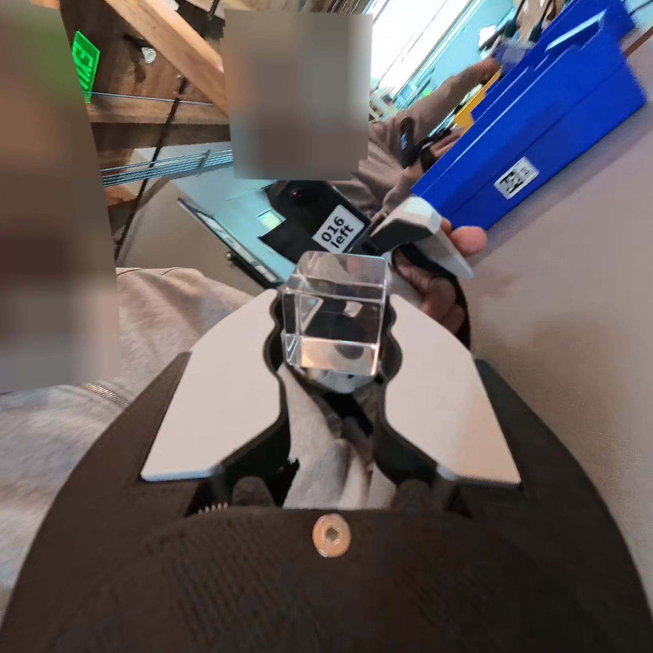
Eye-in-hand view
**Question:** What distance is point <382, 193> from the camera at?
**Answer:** 93.0cm.

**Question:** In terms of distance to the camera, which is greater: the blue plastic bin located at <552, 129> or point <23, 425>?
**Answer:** The blue plastic bin located at <552, 129>.

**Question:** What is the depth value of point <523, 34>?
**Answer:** 96.2cm.

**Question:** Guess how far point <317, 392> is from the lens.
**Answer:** 46.7cm.

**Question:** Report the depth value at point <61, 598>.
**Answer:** 4.9cm.

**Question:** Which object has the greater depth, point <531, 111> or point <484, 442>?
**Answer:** Point <531, 111>.

